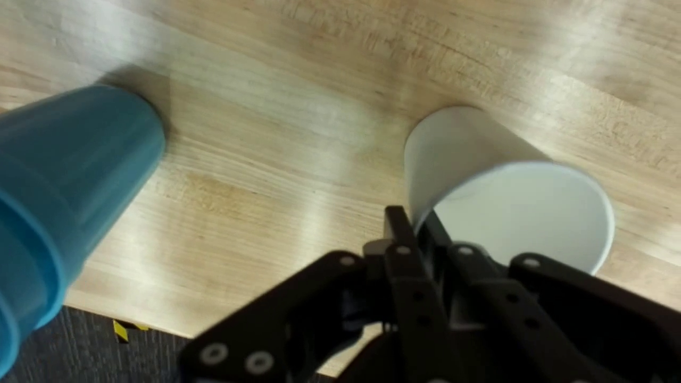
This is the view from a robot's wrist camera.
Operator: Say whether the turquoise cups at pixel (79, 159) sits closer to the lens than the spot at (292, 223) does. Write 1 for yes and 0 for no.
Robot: 1
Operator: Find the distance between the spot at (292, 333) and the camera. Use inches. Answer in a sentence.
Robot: Relative to the camera, the spot at (292, 333) sits at a depth of 3.7 in.
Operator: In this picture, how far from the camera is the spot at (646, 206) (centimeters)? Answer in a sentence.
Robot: Along the camera's viewing axis, the spot at (646, 206) is 24.5 cm out.
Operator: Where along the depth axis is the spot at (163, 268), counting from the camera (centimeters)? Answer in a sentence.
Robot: The z-distance from the camera to the spot at (163, 268) is 27.9 cm.
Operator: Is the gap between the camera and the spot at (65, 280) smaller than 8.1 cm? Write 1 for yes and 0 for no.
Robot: 0
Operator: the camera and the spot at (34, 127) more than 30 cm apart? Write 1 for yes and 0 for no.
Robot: 0
